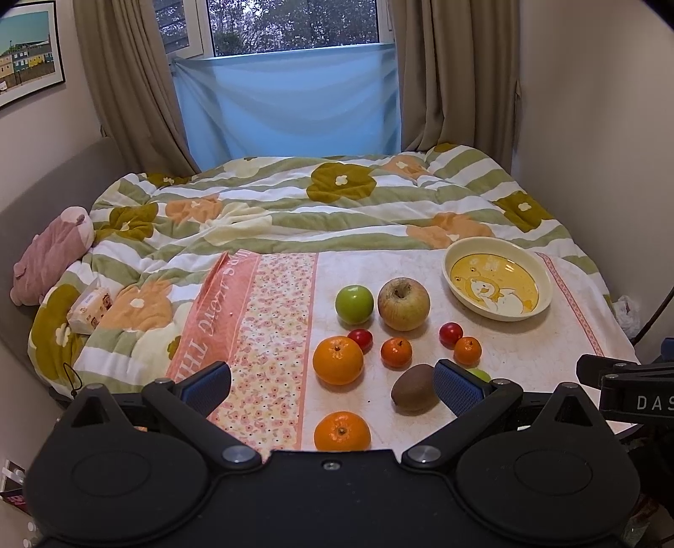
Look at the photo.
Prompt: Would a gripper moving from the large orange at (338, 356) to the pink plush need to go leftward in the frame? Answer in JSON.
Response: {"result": "yes"}

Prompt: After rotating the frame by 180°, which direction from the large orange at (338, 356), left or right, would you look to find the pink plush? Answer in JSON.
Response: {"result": "right"}

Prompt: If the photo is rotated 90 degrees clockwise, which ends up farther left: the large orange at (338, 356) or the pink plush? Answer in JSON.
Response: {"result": "the large orange"}

